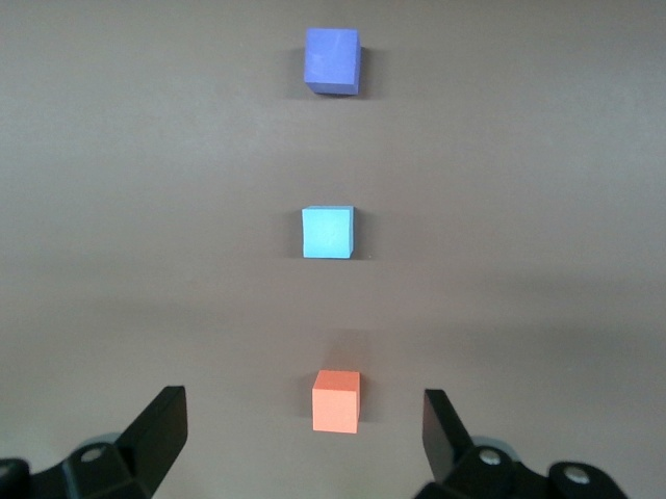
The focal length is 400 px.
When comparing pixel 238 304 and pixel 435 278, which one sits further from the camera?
pixel 238 304

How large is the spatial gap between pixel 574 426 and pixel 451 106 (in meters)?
0.48

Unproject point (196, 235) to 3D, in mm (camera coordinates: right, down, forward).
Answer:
(-205, -23, 591)

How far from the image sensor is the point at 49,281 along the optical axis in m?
0.64

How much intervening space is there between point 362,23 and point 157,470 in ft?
1.76

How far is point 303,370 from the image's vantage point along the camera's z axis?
608 millimetres

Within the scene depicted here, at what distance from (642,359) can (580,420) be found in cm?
12.0

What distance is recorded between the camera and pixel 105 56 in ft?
1.84

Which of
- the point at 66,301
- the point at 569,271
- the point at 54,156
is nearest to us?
the point at 569,271

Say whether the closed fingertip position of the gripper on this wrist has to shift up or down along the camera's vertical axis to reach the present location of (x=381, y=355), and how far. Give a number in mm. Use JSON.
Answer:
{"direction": "down", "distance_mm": 92}

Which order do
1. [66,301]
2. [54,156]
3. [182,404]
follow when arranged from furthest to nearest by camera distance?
[66,301]
[54,156]
[182,404]

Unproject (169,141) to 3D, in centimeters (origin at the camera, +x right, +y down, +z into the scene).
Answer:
(-23.8, -15.6, 57.2)

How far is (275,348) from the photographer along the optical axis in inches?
23.91

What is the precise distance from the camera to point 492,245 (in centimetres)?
54.2

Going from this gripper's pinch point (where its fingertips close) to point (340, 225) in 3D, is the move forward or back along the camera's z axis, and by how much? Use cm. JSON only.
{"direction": "forward", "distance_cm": 33.2}

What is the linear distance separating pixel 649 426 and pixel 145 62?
86.8 centimetres

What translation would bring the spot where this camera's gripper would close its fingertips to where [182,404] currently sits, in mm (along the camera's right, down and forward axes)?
(-46, -2, -15)

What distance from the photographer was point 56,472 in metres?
0.10

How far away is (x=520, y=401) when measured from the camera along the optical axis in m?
0.57

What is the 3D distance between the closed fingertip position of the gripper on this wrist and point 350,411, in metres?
0.42

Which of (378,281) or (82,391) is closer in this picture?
(378,281)

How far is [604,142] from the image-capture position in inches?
19.80

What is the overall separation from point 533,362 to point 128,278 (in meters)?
0.61

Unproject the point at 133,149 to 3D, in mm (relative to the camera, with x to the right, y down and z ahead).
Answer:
(-293, -148, 580)

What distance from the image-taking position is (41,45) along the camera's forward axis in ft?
1.87

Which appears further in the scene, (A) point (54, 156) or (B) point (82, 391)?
(B) point (82, 391)

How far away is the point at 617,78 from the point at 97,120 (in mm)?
698
